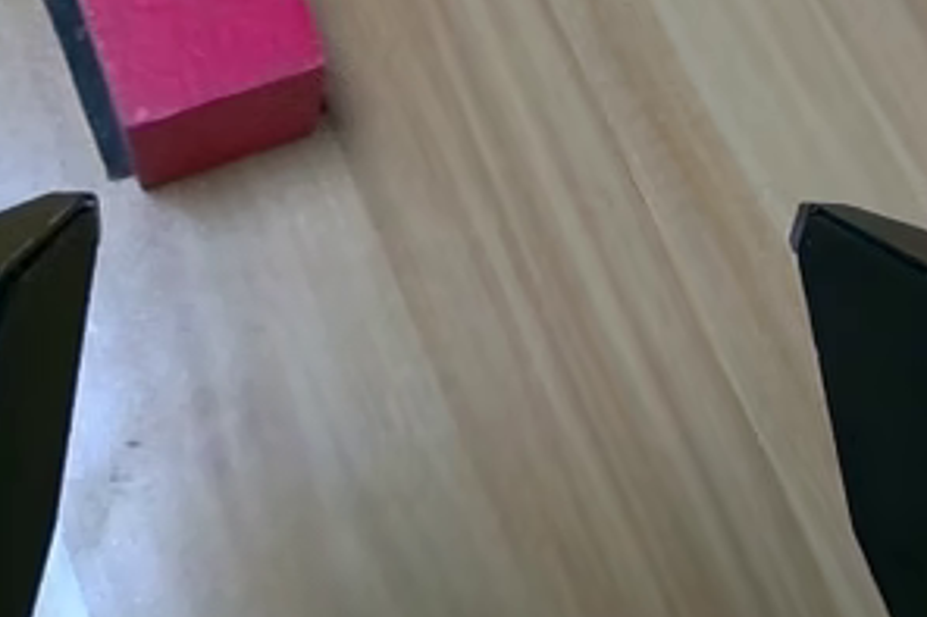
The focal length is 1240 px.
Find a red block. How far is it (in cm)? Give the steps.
Location: (205, 32)
Opposite edges: (103, 69), (302, 3)
Apparent span = sqrt((302 - 103)^2 + (69 - 3)^2) = 210 px
Actual span: about 3.9 cm
Distance from the camera = focal length * actual span / apparent span = 1240 * 3.9 / 210 = 23.0 cm
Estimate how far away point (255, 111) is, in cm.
24.1
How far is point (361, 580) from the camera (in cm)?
23.6
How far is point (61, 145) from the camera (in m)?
0.260
